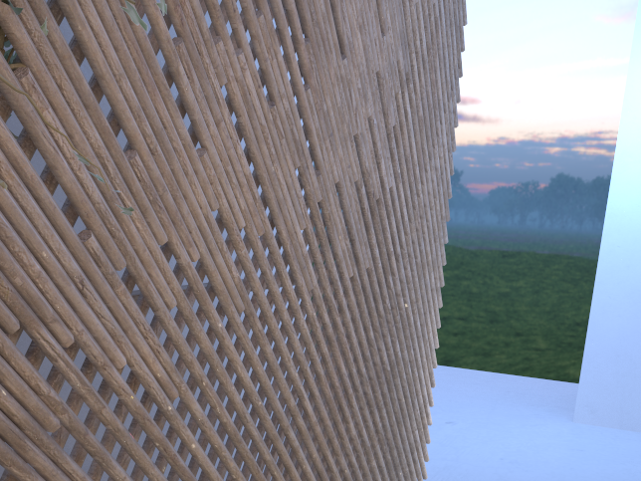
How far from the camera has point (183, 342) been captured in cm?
213

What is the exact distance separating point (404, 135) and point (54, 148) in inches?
93.0

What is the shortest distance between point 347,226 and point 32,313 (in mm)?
1813

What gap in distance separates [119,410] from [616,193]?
24.8 feet

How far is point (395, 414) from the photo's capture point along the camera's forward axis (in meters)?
4.14

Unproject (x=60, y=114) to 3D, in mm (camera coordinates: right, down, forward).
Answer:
(-469, -202, 1745)

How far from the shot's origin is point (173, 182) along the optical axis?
2102mm

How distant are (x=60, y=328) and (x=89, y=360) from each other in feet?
0.72

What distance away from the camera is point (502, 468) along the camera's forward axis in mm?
6836

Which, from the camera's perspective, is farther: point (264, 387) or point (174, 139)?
point (264, 387)

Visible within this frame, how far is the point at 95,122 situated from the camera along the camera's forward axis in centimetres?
185

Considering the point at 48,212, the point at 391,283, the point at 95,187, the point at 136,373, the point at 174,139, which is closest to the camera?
the point at 48,212

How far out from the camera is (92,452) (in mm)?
1778

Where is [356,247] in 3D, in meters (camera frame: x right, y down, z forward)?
(0.14, 0.03, 3.38)

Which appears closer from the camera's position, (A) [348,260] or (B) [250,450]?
(B) [250,450]

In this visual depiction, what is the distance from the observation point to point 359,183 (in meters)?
3.38

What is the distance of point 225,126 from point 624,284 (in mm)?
7120

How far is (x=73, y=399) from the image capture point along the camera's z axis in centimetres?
182

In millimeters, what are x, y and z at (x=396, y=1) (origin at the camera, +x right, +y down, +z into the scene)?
(298, -825, 3667)

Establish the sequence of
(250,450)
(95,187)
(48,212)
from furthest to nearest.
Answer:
(250,450), (95,187), (48,212)

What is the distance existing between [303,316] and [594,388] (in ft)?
21.9

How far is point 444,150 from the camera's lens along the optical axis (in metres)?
4.63

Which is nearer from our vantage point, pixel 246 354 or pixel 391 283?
pixel 246 354
